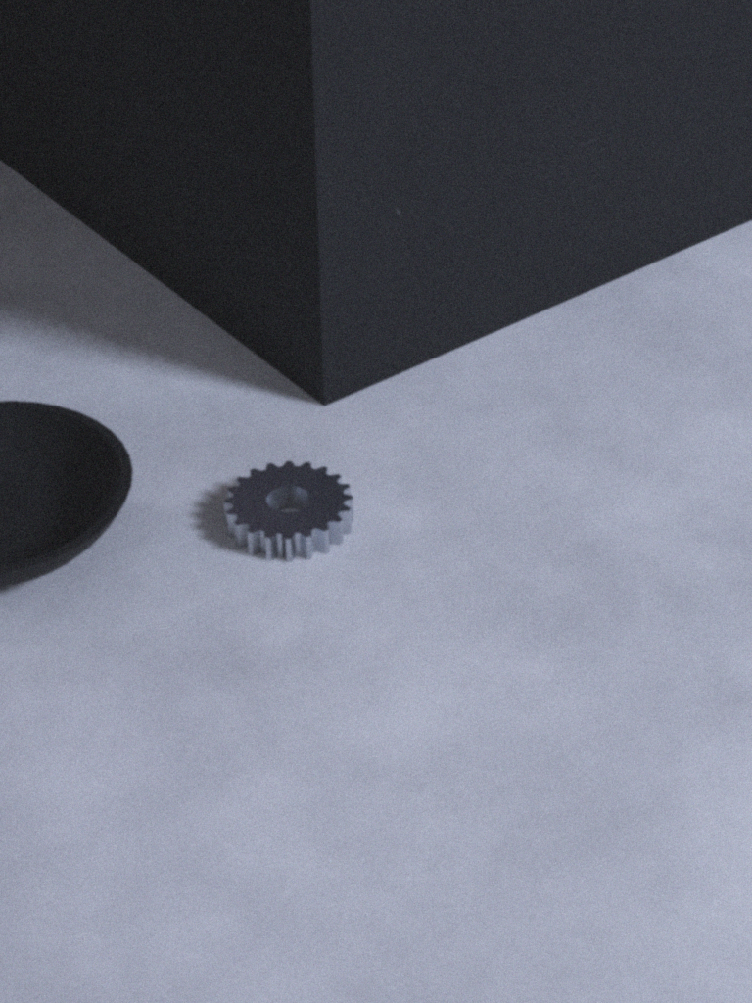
Say the depth of the gear located at x=294, y=528. [metres] Answer: around 0.519 m
Tell me which of the spot at pixel x=376, y=685 and the spot at pixel x=524, y=178 sits nearer to the lens. Answer: the spot at pixel x=376, y=685
How much distance separates the camera from the spot at pixel x=589, y=232? [metres] Answer: around 0.615 m
